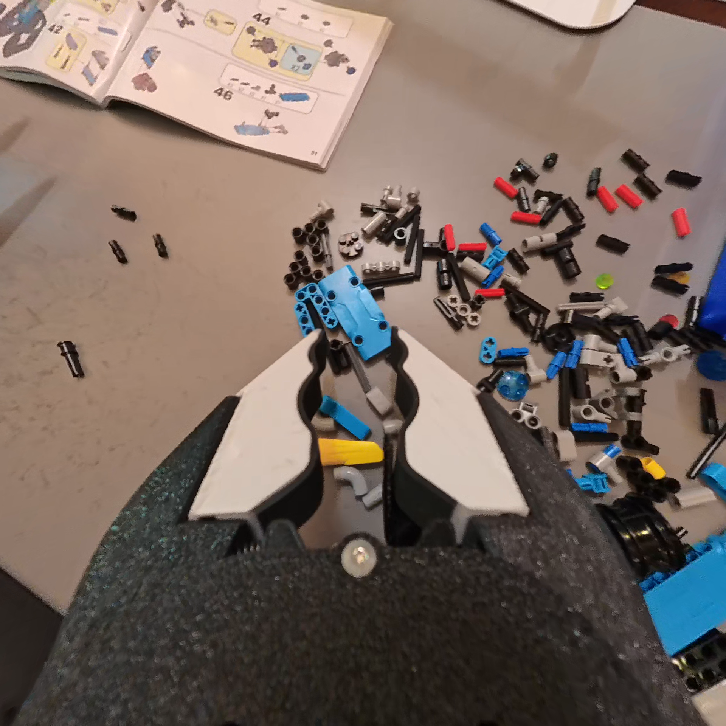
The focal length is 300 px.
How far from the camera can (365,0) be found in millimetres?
225

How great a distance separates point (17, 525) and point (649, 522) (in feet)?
1.09

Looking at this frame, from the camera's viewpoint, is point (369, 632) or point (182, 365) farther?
point (182, 365)

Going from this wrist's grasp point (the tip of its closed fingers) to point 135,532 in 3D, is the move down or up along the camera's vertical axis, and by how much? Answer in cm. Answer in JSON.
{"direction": "down", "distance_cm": 4.8}

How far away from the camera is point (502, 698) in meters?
0.04

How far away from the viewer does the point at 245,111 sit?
0.21 m

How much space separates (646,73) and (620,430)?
0.23 meters

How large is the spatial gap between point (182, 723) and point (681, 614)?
0.676 ft

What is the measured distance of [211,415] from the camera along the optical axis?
0.284ft

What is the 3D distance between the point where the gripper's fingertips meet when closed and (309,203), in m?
0.11

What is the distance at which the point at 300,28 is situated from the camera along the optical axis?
0.22m

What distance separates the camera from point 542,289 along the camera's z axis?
0.18 meters

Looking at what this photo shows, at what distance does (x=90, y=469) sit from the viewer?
7.19 inches

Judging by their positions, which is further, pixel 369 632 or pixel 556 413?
pixel 556 413

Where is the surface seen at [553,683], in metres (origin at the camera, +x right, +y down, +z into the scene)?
(0.024, 0.041, 0.039)

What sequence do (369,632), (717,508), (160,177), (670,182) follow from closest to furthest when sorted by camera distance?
(369,632), (717,508), (670,182), (160,177)

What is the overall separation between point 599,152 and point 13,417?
403 millimetres

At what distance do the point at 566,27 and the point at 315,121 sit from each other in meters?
0.18

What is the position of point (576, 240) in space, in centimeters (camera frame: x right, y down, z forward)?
(12.7, -7.2, 18.0)

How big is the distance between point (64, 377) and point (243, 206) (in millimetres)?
159

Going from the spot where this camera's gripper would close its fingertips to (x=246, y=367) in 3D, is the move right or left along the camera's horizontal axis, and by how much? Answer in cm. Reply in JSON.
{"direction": "left", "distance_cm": 7.0}

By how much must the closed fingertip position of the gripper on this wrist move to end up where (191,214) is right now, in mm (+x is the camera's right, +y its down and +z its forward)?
(-116, -86, 55)

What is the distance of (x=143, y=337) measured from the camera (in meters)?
0.20

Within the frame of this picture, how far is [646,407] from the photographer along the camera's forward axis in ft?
0.53

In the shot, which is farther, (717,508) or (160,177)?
(160,177)

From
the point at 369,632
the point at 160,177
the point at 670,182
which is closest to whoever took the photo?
the point at 369,632

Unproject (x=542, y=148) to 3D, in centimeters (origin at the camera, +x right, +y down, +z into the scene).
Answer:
(11.4, -13.6, 19.2)
